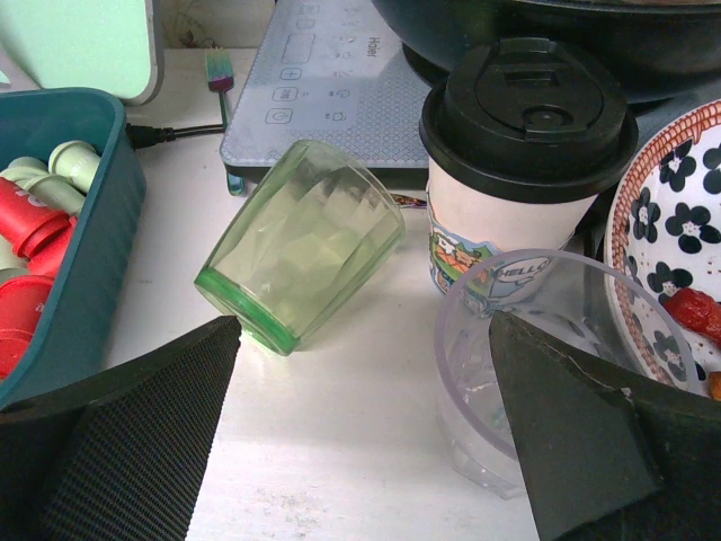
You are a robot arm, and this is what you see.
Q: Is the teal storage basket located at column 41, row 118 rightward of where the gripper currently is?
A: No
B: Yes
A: A
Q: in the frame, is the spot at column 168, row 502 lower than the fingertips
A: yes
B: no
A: A
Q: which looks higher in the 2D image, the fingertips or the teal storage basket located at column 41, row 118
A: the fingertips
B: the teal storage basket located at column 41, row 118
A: B
